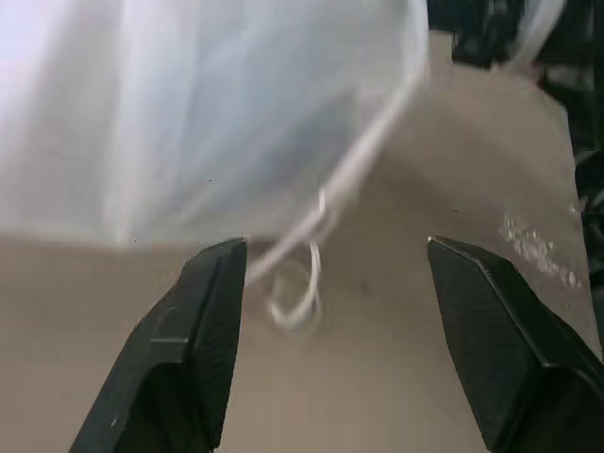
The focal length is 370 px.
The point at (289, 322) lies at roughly 0.181 metres from the camera.
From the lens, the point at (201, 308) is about 0.067 metres away.
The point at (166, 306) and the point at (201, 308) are 0.007 metres apart.
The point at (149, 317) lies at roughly 0.067 metres from the camera.
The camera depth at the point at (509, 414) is 0.064 metres.
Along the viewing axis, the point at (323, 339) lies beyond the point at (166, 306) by 0.114 metres.
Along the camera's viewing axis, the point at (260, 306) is 0.179 metres out.
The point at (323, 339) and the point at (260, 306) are 0.035 metres apart.
